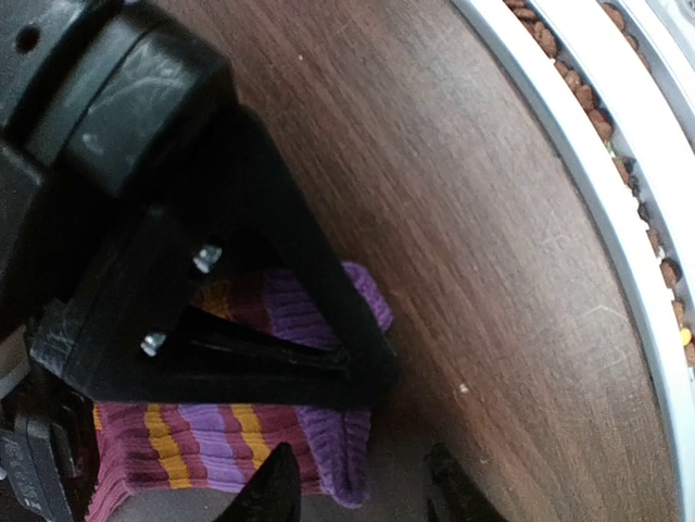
What's the 3D distance the purple cuff near column 339, row 450 to point column 643, row 113 in centimetres? Leave out the unit. Answer: 14.2
how much farther is the purple cuff near column 339, row 450 compared to point column 168, row 393
Give it in centimetres. Leave out the unit. Answer: 4.0
Is the camera more than 9 centimeters away from point column 376, row 479? (yes/no) Answer: Yes.
I want to know how far point column 565, row 270 is from point column 168, row 393. Give it in centimetres. Leave out the unit. Answer: 10.6
Using depth, how far is point column 449, row 438 from point column 648, row 332 in centimetres? Leave out the unit. Answer: 7.3
please estimate depth for point column 565, row 270
Give it in centimetres. Leave out the unit. Answer: 9.4
